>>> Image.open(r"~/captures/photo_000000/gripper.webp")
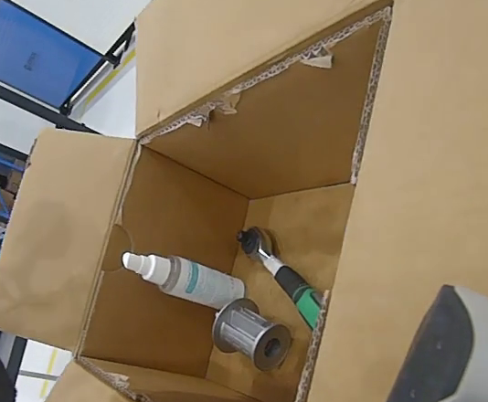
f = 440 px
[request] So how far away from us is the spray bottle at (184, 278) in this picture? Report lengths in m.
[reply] 0.421 m
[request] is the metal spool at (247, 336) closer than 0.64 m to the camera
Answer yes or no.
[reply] Yes
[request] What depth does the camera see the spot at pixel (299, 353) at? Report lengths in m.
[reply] 0.386 m
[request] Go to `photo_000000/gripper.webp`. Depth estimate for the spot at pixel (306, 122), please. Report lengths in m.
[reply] 0.333 m
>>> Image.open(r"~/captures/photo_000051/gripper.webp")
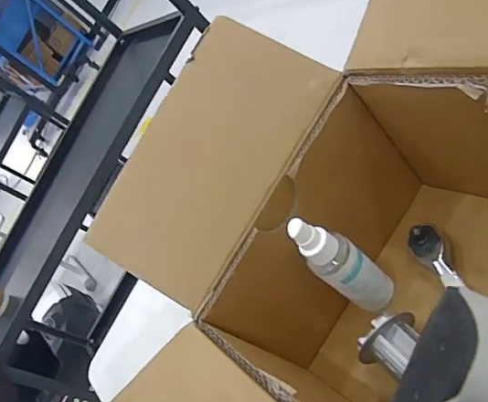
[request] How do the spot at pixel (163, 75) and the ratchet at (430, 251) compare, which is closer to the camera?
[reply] The ratchet at (430, 251)
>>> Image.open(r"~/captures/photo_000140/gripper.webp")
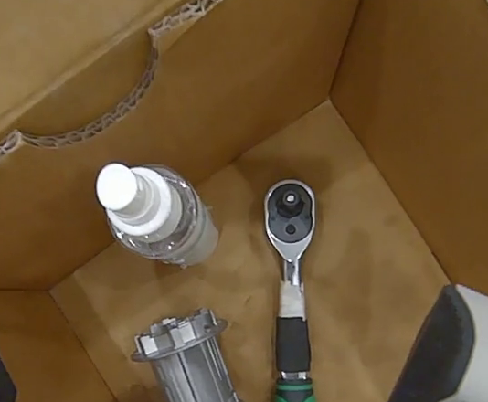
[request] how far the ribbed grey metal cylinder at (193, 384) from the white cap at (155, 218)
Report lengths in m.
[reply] 0.105 m
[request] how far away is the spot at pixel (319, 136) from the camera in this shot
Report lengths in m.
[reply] 0.290 m
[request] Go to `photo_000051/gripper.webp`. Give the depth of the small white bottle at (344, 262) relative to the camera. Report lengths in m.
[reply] 0.354 m
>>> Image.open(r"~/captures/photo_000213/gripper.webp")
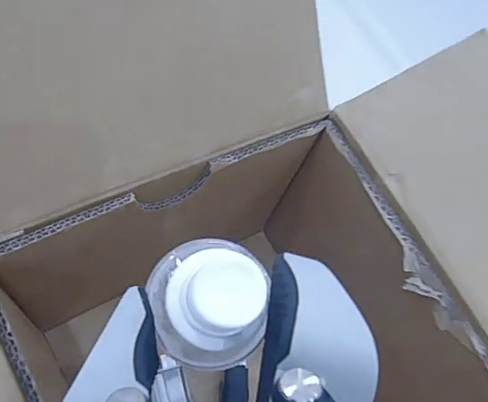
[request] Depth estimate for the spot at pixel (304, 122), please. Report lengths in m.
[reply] 0.287 m
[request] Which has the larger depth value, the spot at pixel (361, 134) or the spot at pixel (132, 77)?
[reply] The spot at pixel (361, 134)
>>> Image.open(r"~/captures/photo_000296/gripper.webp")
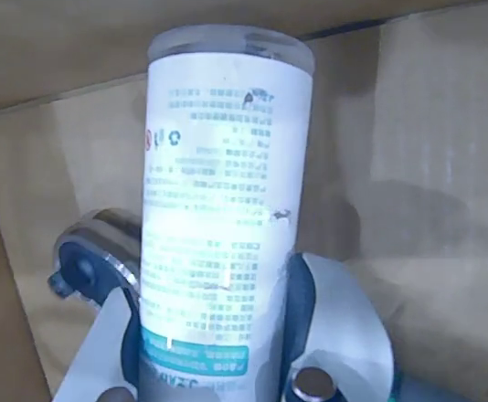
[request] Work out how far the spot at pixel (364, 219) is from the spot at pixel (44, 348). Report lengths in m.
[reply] 0.169 m
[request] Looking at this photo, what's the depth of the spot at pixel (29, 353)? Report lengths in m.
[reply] 0.211 m
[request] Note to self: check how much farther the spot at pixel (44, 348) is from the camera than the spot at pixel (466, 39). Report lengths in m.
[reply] 0.074 m
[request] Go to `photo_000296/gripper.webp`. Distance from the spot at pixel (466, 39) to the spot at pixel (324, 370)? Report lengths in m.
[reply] 0.110 m
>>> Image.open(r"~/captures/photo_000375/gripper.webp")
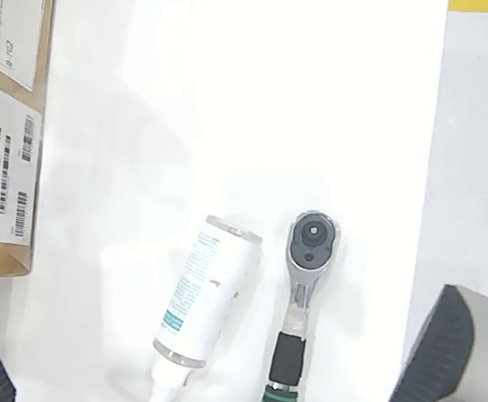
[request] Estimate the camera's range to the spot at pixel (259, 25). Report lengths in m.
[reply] 0.323 m
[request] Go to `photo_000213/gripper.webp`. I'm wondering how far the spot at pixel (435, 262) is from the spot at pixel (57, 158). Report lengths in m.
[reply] 0.219 m
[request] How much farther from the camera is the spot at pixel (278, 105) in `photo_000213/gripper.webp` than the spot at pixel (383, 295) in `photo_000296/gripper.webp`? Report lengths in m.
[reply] 0.118 m
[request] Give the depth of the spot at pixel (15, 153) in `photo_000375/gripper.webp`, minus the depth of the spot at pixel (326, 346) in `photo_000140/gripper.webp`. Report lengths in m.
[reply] 0.050 m
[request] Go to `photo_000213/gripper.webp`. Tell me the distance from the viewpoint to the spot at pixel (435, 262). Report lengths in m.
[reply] 0.263 m
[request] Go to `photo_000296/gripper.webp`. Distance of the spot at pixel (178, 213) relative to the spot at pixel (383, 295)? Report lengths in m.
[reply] 0.094 m
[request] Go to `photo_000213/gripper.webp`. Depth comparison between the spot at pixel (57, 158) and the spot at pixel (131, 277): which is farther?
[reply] The spot at pixel (131, 277)
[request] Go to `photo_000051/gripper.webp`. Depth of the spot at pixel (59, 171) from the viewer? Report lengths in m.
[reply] 1.045 m
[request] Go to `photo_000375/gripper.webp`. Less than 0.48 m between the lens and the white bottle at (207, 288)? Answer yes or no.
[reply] Yes
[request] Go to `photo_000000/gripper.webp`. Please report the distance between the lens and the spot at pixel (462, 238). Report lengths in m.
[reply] 0.154 m
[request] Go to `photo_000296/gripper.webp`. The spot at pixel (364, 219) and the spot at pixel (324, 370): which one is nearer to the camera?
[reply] The spot at pixel (324, 370)
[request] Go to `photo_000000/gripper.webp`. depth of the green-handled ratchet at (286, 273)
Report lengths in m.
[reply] 0.416 m
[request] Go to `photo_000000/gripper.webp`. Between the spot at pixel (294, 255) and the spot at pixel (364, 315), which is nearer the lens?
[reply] The spot at pixel (364, 315)
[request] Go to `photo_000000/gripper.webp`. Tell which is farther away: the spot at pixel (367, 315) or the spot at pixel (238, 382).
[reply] The spot at pixel (238, 382)
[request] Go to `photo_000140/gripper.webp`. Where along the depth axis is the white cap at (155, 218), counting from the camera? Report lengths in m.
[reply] 0.168 m
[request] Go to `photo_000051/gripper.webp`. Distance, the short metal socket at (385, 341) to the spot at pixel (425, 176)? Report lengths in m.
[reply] 0.171 m
